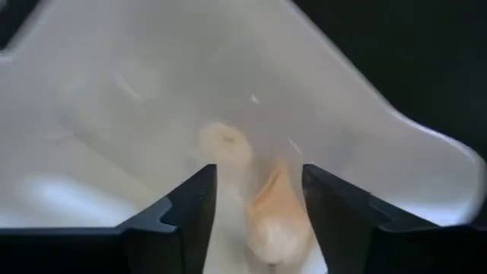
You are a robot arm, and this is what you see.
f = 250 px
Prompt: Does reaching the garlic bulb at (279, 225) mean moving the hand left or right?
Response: right

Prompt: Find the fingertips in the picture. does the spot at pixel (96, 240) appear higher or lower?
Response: lower

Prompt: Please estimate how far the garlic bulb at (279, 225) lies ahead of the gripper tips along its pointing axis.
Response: 0.059 m

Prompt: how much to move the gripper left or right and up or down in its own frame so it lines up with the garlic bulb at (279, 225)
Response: right 0.017 m, down 0.075 m

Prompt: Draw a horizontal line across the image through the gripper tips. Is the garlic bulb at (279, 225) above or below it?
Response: below

